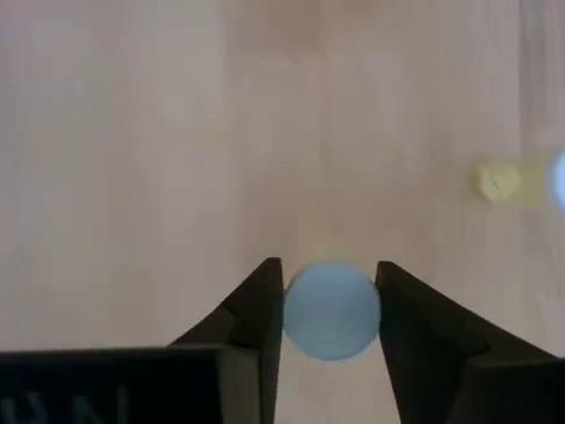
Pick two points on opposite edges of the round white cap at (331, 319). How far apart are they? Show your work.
Physical size ≈ 2.2 cm
Opposite edges: (331, 264), (331, 359)
Apparent size = 359 − 264 = 95 px
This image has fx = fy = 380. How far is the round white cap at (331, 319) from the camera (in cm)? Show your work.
Distance = focal length × physical size ÷ apparent size = 380 × 2.2 ÷ 95 = 8.8 cm
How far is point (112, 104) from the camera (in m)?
0.17
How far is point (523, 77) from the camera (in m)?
0.18
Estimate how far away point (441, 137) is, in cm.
18.1
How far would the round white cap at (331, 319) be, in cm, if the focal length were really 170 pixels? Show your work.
Distance = focal length × physical size ÷ apparent size = 170 × 2.2 ÷ 95 = 3.9 cm
